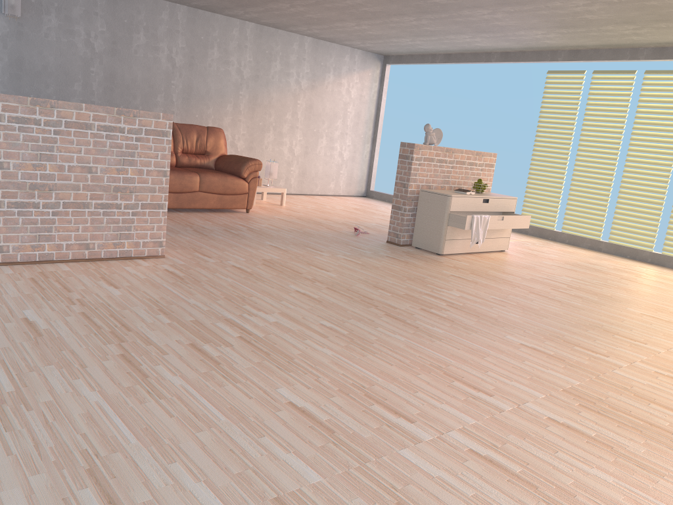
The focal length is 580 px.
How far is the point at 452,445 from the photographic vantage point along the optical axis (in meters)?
2.13

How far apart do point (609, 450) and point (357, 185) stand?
8.41m

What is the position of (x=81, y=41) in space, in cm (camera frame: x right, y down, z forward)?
(-307, -253, 701)

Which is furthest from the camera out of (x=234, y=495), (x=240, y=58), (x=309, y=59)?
(x=309, y=59)

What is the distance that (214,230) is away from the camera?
5.69 meters

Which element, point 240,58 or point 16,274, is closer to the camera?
point 16,274

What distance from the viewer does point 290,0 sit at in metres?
6.62

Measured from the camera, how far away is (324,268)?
4.66 meters

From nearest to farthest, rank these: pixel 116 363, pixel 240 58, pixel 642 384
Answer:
pixel 116 363 < pixel 642 384 < pixel 240 58

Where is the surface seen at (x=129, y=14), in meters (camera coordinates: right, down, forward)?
(-2.59, -2.98, 7.29)

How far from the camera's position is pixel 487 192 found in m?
6.65

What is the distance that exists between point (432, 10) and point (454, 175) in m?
1.78

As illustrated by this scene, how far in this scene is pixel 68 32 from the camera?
690cm

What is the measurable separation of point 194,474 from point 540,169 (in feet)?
23.7

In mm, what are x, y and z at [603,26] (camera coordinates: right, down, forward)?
(2779, -2348, 6062)

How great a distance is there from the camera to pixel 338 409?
90.6 inches

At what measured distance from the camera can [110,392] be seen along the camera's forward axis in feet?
7.28

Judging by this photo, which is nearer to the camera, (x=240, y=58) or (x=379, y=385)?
(x=379, y=385)

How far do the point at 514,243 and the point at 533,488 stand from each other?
5.56m

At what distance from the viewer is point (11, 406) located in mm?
2039

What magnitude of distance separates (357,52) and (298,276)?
6488 mm

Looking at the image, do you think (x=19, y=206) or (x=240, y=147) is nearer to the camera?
(x=19, y=206)

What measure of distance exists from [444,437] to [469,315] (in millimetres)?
1726
